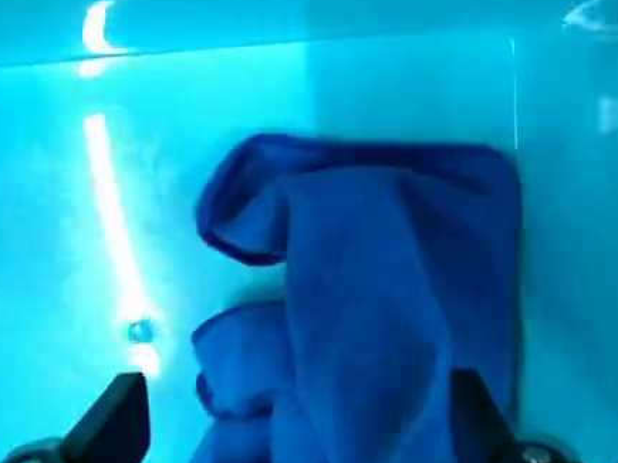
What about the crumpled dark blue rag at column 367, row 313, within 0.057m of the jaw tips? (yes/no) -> yes
